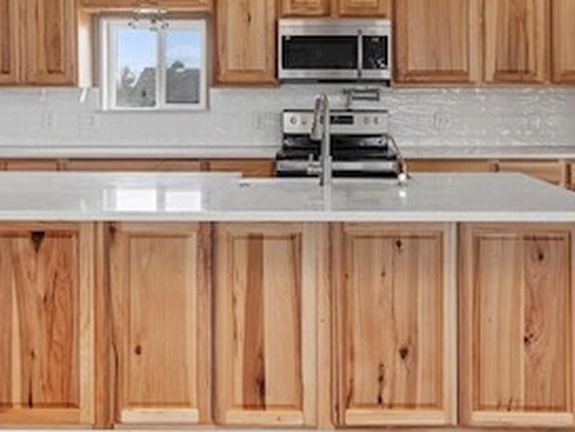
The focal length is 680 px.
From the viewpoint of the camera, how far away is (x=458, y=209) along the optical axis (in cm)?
203

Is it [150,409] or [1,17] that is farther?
[1,17]

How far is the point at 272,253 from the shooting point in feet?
7.72

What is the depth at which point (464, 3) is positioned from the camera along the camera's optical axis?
14.8ft

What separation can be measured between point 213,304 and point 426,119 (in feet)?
10.1

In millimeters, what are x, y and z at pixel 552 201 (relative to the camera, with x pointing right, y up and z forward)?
(857, 49, 2157)

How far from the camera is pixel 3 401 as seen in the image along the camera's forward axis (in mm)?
2480

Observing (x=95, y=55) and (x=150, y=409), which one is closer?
(x=150, y=409)

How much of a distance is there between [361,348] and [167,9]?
317 cm

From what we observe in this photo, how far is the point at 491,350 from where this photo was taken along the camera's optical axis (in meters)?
2.32

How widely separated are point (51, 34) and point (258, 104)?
151cm

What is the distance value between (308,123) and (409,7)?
1.11 metres

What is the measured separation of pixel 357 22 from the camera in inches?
177

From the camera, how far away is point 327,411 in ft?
7.85

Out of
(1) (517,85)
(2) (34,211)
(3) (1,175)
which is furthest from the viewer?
(1) (517,85)

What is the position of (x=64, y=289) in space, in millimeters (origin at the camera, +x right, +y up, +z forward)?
(-751, -239, 2416)

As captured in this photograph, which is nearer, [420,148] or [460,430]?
[460,430]

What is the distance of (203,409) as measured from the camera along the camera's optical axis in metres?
2.42

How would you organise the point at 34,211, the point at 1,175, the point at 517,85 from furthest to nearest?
the point at 517,85 > the point at 1,175 > the point at 34,211

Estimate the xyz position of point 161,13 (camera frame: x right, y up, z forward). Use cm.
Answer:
(-91, 147, 486)

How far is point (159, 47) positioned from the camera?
511 centimetres

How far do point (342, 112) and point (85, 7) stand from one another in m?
1.93

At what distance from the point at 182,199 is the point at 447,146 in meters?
3.03
